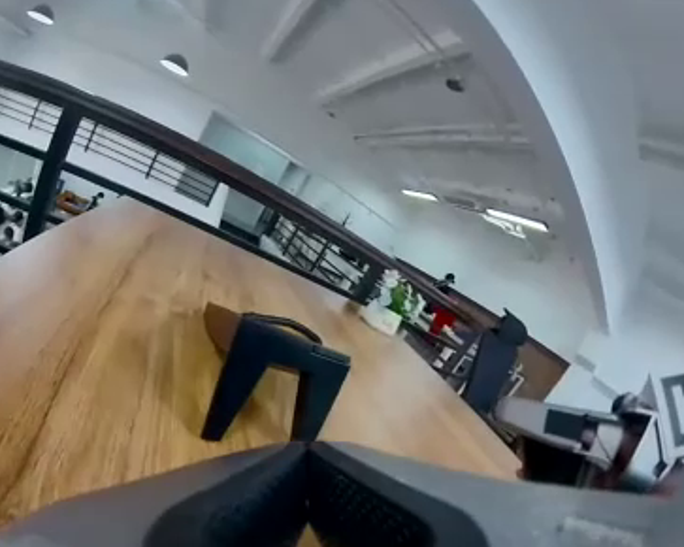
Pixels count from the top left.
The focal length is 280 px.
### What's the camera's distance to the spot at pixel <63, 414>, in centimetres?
Roughly 12.3 cm

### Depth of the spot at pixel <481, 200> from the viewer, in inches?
Roughly 188.9 in

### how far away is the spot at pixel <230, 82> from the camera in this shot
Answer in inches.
Roughly 174.5 in

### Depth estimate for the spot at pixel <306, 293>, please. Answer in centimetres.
Roughly 79.5 cm

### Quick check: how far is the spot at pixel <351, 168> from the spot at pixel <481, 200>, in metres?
Roughly 2.823 m

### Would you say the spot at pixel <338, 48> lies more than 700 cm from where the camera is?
No

